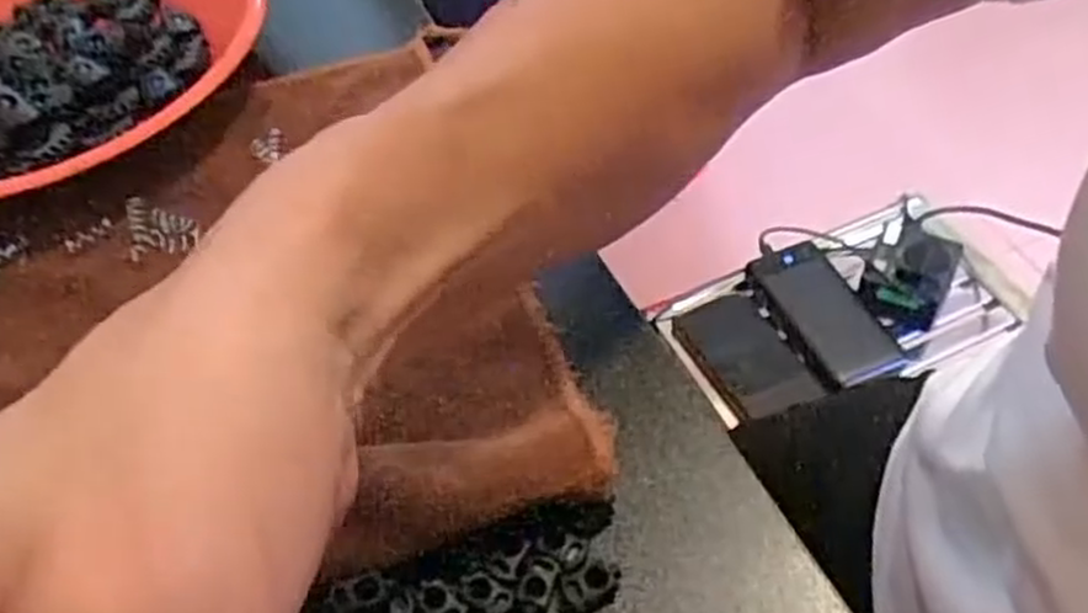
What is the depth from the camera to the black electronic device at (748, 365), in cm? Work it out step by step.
Edges: (701, 305), (783, 408)
True size parallel to the image plane ≈ 11.9 cm
Size in the image = sqrt((783 - 701)^2 + (408 - 305)^2) = 132 px
Focal length ≈ 920 px
Depth = focal length * true size / size in the image = 920 * 11.9 / 132 = 82.9 cm
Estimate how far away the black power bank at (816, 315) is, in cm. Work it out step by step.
Edges: (766, 253), (869, 379)
True size parallel to the image plane ≈ 14.8 cm
Size in the image = sqrt((869 - 766)^2 + (379 - 253)^2) = 163 px
Depth = focal length * true size / size in the image = 920 * 14.8 / 163 = 83.5 cm
